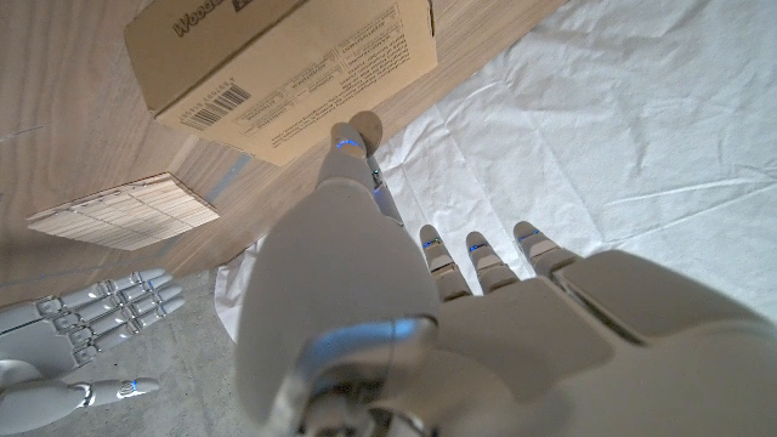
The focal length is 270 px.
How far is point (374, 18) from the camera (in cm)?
18.8
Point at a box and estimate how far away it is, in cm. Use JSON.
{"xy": [260, 71], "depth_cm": 18.7}
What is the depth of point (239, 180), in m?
0.446
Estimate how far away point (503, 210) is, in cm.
47.1
